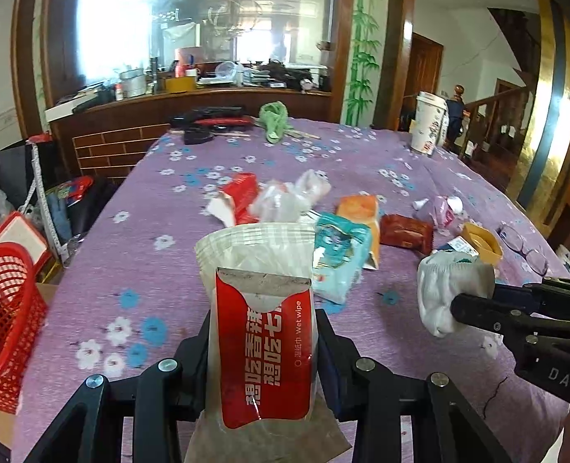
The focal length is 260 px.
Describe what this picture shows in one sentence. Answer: A black gripper holds a package with a red and white front over a table with a purple flowered cloth, where several other colourful packages and odds and ends are scattered.
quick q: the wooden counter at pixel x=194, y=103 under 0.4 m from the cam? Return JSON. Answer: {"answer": false}
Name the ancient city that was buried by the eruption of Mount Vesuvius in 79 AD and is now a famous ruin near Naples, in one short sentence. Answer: The city was Pompeii.
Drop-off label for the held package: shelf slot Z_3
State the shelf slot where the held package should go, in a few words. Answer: Shelf slot Z_3
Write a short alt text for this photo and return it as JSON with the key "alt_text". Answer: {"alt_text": "Gripper holding a red and white package above a cluttered table with a floral cloth"}
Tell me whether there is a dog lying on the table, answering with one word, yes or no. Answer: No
